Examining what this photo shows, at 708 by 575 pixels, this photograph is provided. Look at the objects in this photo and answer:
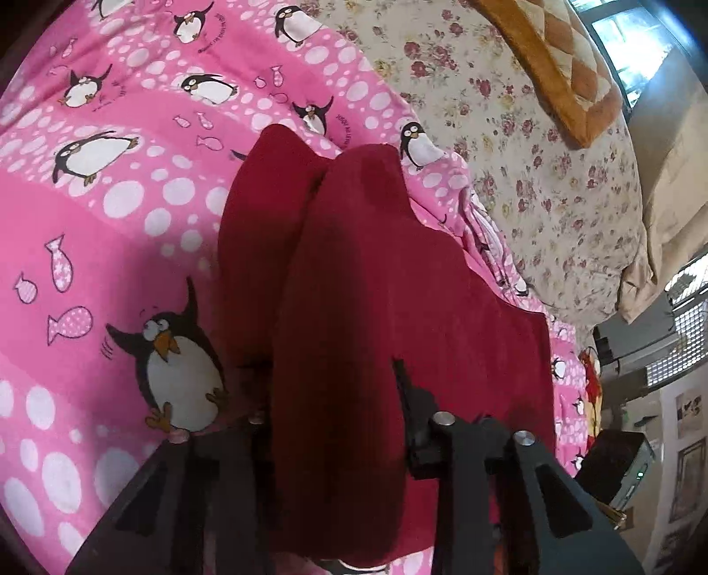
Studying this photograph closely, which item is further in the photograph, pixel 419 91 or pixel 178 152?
pixel 419 91

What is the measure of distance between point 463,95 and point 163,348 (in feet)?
1.24

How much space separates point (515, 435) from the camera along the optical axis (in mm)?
64

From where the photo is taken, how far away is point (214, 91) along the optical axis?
16.4 centimetres

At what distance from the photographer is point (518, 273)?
392 millimetres

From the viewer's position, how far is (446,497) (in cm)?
5.0

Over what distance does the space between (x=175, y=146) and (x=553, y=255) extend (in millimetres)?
581

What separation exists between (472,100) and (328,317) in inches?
13.62

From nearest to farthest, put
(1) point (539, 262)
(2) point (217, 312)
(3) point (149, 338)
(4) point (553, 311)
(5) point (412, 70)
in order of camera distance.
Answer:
(3) point (149, 338), (2) point (217, 312), (5) point (412, 70), (1) point (539, 262), (4) point (553, 311)

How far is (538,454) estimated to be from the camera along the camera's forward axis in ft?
0.18

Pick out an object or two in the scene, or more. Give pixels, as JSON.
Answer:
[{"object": "pink penguin blanket", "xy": [111, 186]}]

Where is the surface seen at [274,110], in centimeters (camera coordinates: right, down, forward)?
(-7.3, -17.1, 19.9)

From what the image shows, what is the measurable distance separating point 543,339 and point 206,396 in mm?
362

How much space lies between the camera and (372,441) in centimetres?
6.9

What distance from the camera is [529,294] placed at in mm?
419

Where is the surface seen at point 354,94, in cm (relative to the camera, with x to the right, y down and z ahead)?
(0.1, -19.5, 21.0)

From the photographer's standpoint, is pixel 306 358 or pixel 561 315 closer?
pixel 306 358

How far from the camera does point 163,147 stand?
0.11 metres
